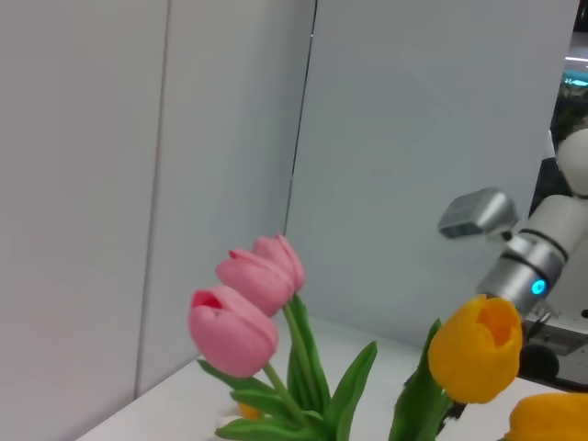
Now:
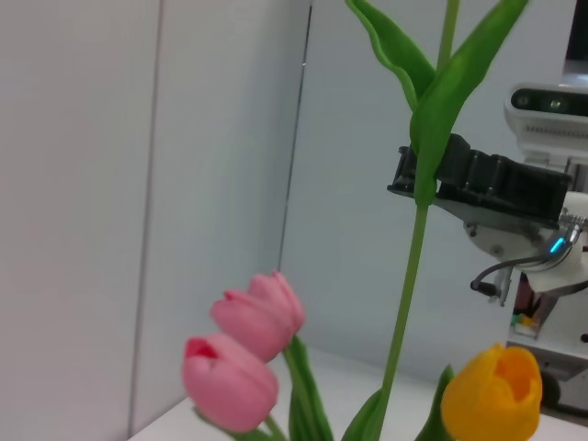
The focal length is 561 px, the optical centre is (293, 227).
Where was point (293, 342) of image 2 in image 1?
[294, 300]
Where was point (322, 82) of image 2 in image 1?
[326, 53]
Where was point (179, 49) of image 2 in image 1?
[185, 18]
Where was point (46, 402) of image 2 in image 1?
[57, 361]
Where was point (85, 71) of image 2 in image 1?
[93, 39]
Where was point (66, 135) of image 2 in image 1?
[75, 102]
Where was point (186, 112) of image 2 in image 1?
[191, 82]
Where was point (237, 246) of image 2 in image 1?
[241, 216]
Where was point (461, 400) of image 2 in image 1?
[446, 346]
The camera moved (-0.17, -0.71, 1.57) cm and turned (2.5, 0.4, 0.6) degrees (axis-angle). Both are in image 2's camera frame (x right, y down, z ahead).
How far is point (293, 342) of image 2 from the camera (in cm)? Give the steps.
Match in image 1: (294, 300)
Lens distortion: small
With the camera's turn undone = (294, 300) rotated by (-2.5, -0.4, -0.6) degrees = (291, 325)
Shift in y = 325 - 342 = -17 px
Pixels from centre = 325 - 227 = 98 px
Depth = (focal length * move down - pixels from centre * move ahead) / shift = (561 * (-0.71) - 98 * 1.57) / (-17) = (-398.31 - 153.86) / (-17) = -552.17 / (-17) = 32.5 cm
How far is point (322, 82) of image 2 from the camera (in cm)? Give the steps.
Match in image 1: (326, 53)
Lens distortion: small
With the camera's turn undone = (326, 53) rotated by (-2.5, -0.4, -0.6) degrees = (320, 79)
Shift in y = 79 - 82 = -3 px, too small to triangulate
Depth ≈ 106.3 cm
